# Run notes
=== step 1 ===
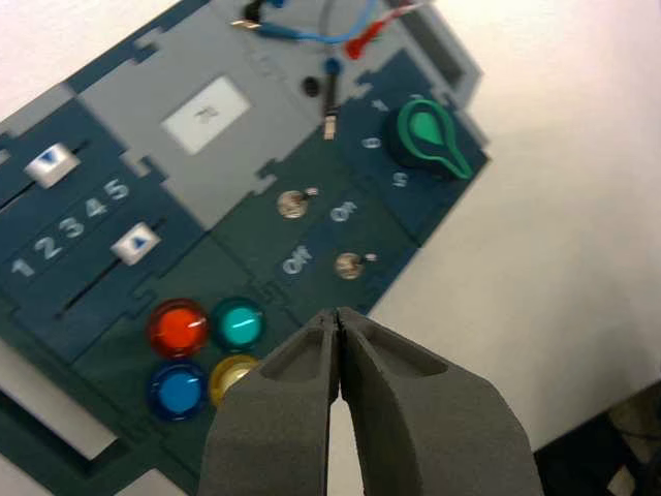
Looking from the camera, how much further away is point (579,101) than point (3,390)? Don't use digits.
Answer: three hundred thirty-one millimetres
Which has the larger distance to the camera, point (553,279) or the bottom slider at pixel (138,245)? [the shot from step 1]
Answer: point (553,279)
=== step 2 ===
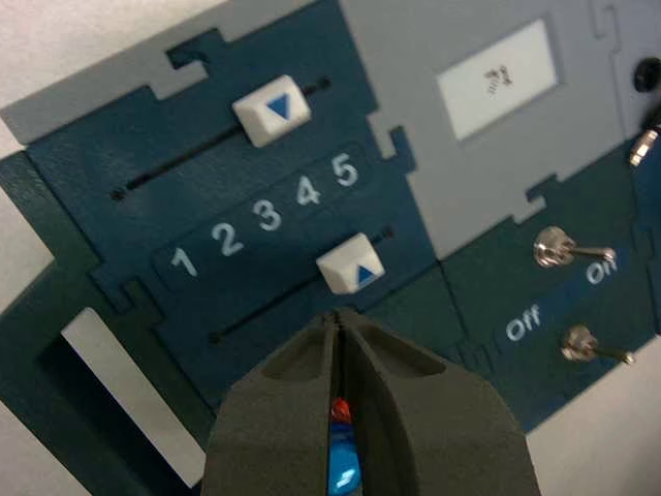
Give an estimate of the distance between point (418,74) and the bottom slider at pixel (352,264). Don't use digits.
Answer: sixty-eight millimetres
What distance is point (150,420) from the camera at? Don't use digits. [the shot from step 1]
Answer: two hundred thirty-two millimetres
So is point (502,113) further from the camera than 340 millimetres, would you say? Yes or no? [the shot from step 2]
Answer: no
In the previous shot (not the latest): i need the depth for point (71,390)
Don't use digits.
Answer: two hundred seventeen millimetres
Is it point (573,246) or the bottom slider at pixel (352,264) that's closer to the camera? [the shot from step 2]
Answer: the bottom slider at pixel (352,264)
